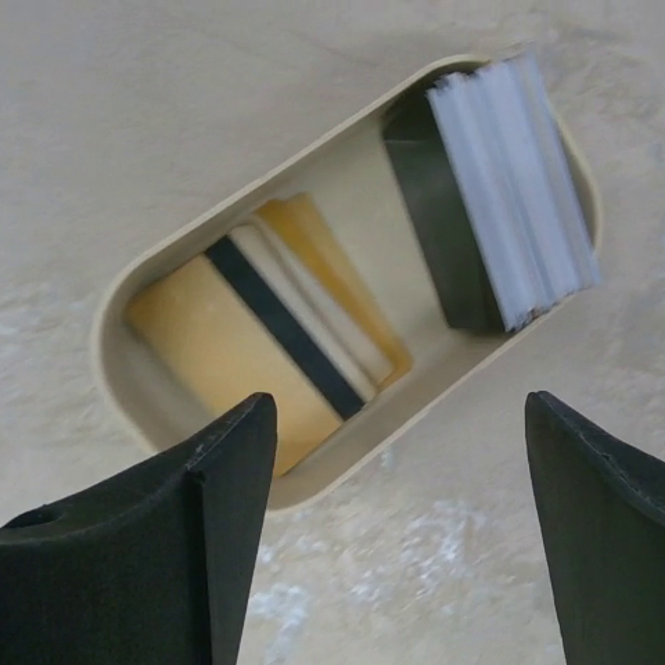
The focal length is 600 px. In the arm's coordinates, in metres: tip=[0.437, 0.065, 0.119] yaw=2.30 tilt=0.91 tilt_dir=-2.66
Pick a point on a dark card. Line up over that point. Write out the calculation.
Dark card: pixel (439, 208)
Spot straight below the gripper: (328, 375)
Gap right in the image: about 0.040 m
Gap up in the image: about 0.065 m
Image right, in the arm's axes = (cos(yaw), sin(yaw)) = (cos(2.30), sin(2.30)) = (-0.666, 0.746)
Image up, in the arm's axes = (-sin(yaw), cos(yaw)) = (-0.746, -0.666)
Move = gap right * image right + gap up * image up = 0.040 * (-0.666, 0.746) + 0.065 * (-0.746, -0.666) = (-0.075, -0.013) m
New position = tip + move = (0.437, 0.065) + (-0.075, -0.013) = (0.362, 0.052) m
Length of the move = sqrt((-0.075)^2 + (-0.013)^2) = 0.076 m
Lined up before the move (within 0.02 m)? 0.076 >= 0.02, so no
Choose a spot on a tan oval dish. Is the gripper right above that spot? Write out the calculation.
Tan oval dish: pixel (122, 362)
Spot straight below the gripper: (328, 375)
Gap right in the image: about -0.075 m
Gap up in the image: about 0.006 m
Image right, in the arm's axes = (cos(yaw), sin(yaw)) = (cos(2.30), sin(2.30)) = (-0.666, 0.746)
Image up, in the arm's axes = (-sin(yaw), cos(yaw)) = (-0.746, -0.666)
Move = gap right * image right + gap up * image up = -0.075 * (-0.666, 0.746) + 0.006 * (-0.746, -0.666) = (0.045, -0.060) m
New position = tip + move = (0.437, 0.065) + (0.045, -0.060) = (0.482, 0.005) m
Length of the move = sqrt(0.045^2 + (-0.060)^2) = 0.075 m
Lined up (within 0.02 m)? 0.075 >= 0.02, so no
